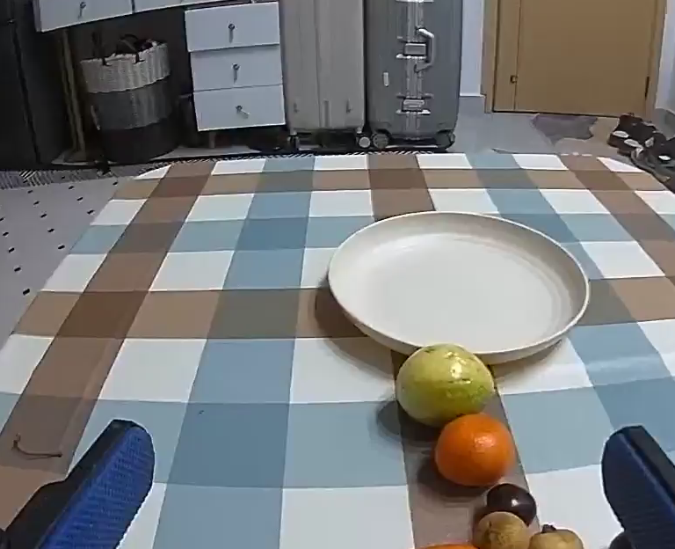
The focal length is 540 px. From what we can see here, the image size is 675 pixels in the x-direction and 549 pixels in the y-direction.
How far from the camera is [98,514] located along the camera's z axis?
0.085 meters

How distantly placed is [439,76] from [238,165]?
4.580 ft

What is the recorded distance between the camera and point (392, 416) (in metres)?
0.316

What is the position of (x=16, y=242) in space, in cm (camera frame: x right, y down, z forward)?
(-103.1, -9.9, 151.2)

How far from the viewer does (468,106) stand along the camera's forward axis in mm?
2414

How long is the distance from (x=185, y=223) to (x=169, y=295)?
5.14 inches

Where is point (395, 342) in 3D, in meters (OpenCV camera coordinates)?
(0.036, 0.043, 0.337)

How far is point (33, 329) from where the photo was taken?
15.65 inches

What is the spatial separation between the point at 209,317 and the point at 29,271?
1227 millimetres

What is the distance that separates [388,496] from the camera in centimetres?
26.7

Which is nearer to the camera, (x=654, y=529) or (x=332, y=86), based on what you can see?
(x=654, y=529)

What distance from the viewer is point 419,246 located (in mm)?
470

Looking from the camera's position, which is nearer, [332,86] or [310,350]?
[310,350]

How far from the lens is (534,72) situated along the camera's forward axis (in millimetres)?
2328

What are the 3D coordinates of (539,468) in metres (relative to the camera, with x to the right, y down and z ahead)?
(0.111, 0.109, 0.273)

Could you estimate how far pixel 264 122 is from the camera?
1.992 metres

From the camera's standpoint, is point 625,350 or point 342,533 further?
point 625,350

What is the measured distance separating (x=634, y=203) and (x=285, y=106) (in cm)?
160.3

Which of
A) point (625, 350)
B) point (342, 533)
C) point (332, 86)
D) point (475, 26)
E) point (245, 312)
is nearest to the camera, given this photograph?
point (342, 533)

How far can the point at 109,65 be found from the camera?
1806mm

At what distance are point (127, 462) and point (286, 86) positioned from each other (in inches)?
77.32

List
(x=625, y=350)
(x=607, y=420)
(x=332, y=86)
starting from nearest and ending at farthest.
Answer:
1. (x=607, y=420)
2. (x=625, y=350)
3. (x=332, y=86)

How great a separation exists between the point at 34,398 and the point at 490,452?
30.0cm
